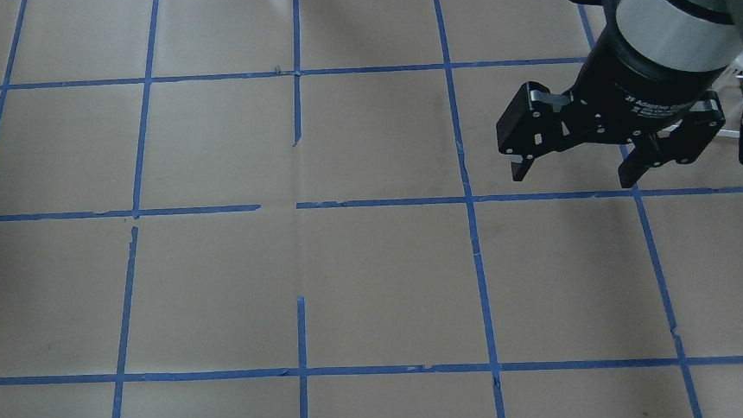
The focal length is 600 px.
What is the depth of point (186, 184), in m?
0.909
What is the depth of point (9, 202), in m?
0.911
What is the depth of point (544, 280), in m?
0.818
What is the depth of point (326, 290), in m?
0.831
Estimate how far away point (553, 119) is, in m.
0.478
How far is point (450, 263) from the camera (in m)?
0.835
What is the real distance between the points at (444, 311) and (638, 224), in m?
0.304
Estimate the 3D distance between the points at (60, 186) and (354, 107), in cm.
46.9
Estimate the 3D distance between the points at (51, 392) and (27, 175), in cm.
34.0
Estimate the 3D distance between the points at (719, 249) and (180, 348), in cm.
74.6
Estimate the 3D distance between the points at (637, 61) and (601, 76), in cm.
2.8
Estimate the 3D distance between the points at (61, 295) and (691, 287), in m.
0.855
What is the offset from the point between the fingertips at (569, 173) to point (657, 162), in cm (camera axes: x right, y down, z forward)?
4.7, -0.5, -4.8
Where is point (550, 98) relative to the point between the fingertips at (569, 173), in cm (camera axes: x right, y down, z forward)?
-5.4, -4.9, -8.5
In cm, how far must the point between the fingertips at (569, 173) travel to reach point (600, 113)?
12.5
